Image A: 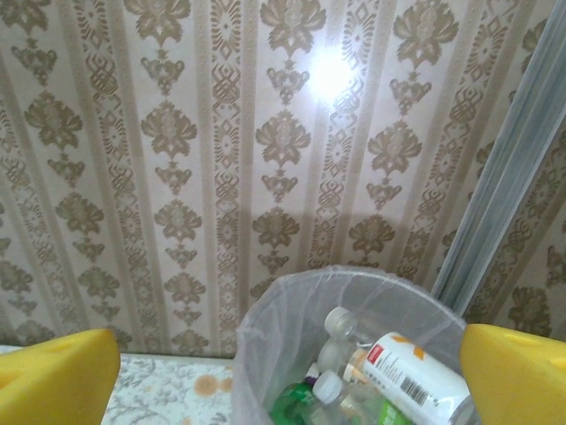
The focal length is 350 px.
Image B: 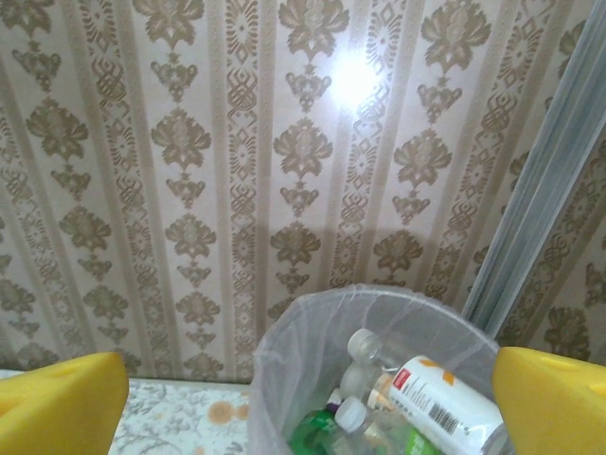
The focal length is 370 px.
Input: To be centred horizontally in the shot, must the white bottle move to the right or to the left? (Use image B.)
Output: left
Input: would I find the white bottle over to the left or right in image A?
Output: right
